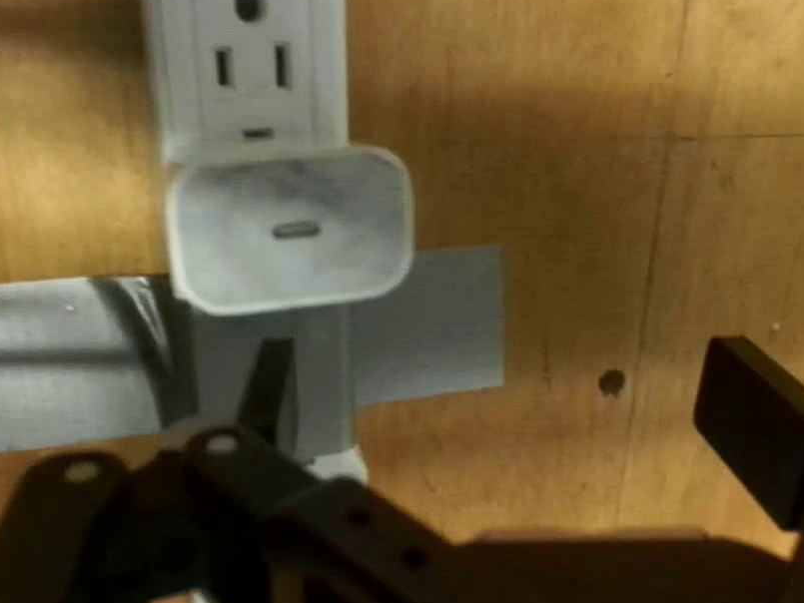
Input: Where along the depth axis is the charging block, counting from the camera? (in centimeters) Return JSON.
Output: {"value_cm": 13.8}
Input: To pick up the charging block, how wide is it across? (in centimeters) Return JSON.
Output: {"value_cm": 2.9}
Input: The charging block, length end to end? (in centimeters) Return JSON.
Output: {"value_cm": 4.6}
Input: Please report the distance between the lens and the extension sockets. (in centimeters) Return JSON.
Output: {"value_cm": 16.4}
